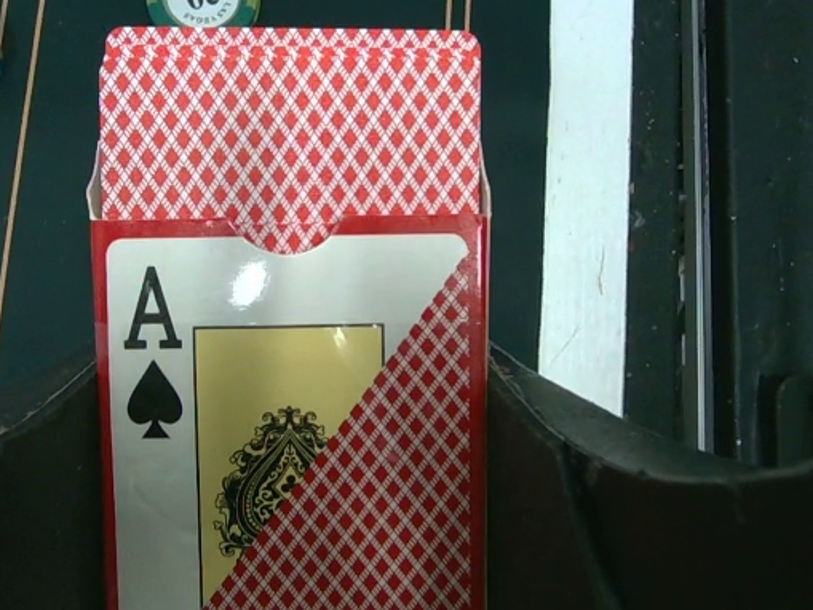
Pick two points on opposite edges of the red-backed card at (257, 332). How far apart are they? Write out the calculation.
Physical span ~ 6.1 cm
Edges: (98, 332), (484, 332)
Span in the image = 484 - 98 = 386 px
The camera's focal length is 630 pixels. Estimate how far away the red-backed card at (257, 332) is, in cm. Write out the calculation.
Distance from the camera = focal length * physical span / span in the image = 630 * 6.1 / 386 = 10.0 cm
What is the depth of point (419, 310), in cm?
10.0
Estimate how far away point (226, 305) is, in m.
0.100
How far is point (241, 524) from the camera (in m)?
0.097
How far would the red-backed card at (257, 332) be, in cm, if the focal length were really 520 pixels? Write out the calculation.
Distance from the camera = focal length * physical span / span in the image = 520 * 6.1 / 386 = 8.2 cm
